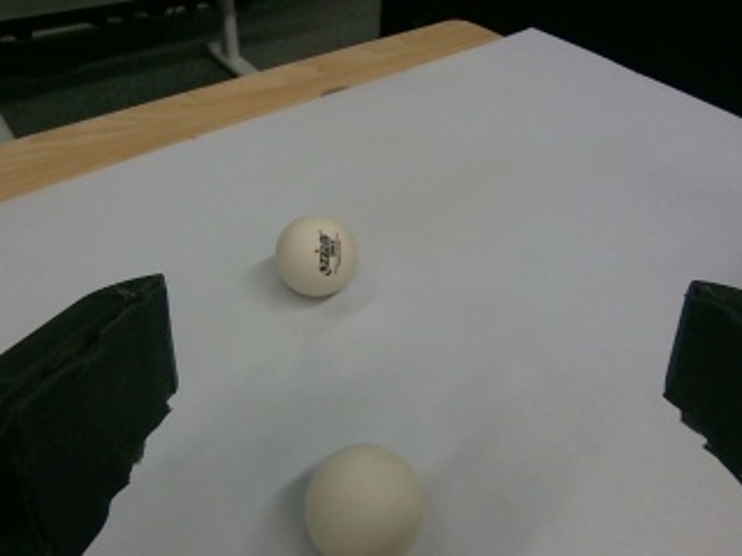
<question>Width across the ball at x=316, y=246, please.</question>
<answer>37 millimeters</answer>
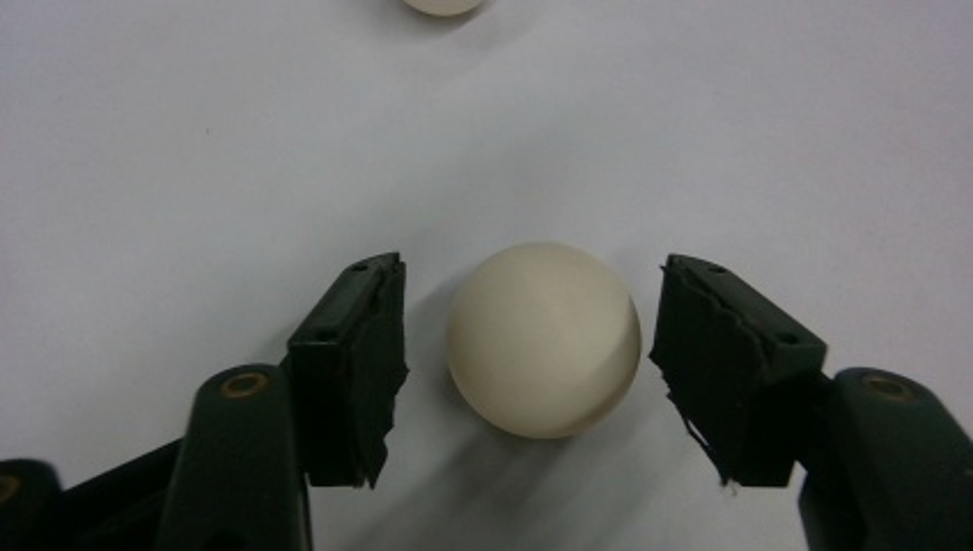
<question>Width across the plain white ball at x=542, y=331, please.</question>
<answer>33 millimeters</answer>
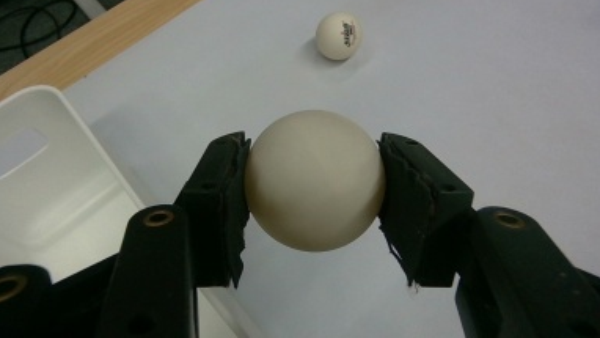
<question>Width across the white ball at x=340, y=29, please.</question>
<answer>38 millimeters</answer>
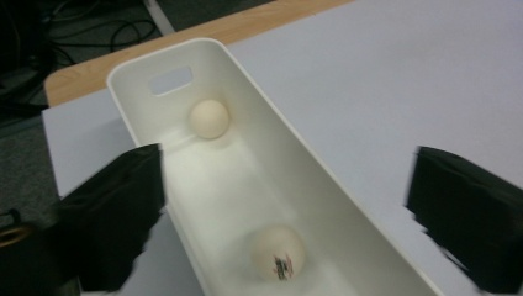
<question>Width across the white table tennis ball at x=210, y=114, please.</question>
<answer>38 millimeters</answer>
